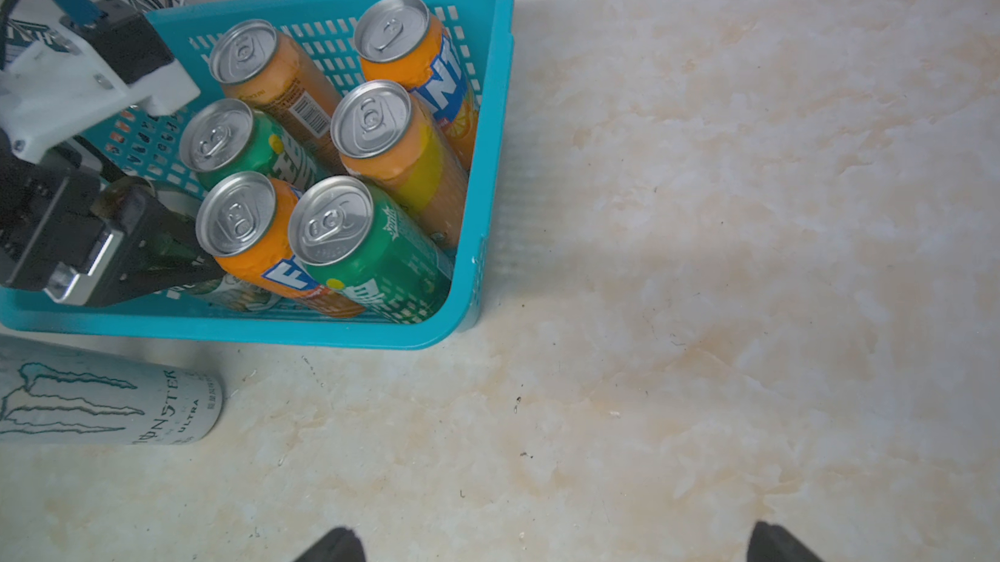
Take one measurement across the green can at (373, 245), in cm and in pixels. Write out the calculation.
True span ≈ 5.9 cm
Edges: (346, 296), (396, 205)
Span in pixels = √((396 - 346)² + (296 - 205)²) = 104 px
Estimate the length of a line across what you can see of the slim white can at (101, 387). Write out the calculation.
True span ≈ 5.7 cm
Edges: (100, 443), (103, 353)
Span in pixels = √((103 - 100)² + (443 - 353)²) = 90 px
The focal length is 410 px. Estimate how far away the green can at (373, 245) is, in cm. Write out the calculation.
Depth = focal length × true span / span in pixels = 410 × 5.9 / 104 = 23.3 cm
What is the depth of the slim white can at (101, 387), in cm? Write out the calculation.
Depth = focal length × true span / span in pixels = 410 × 5.7 / 90 = 26.0 cm
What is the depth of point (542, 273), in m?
0.32
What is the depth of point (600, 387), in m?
0.29
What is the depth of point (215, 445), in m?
0.34
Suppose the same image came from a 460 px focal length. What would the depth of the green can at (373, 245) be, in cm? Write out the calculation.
Depth = focal length × true span / span in pixels = 460 × 5.9 / 104 = 26.1 cm
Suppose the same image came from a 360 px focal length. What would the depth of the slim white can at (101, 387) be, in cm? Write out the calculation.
Depth = focal length × true span / span in pixels = 360 × 5.7 / 90 = 22.8 cm
